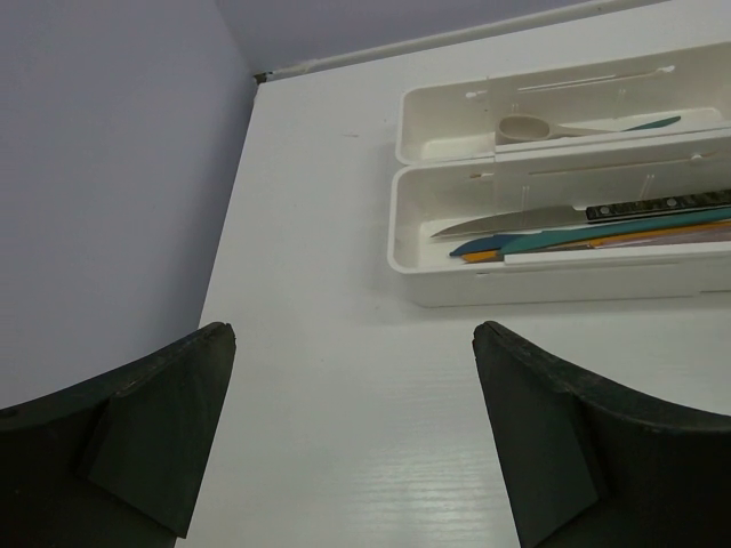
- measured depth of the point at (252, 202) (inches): 18.1
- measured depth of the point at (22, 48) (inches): 11.1
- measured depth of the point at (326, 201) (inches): 17.2
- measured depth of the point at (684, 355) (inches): 11.2
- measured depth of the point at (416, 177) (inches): 13.7
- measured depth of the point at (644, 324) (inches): 11.9
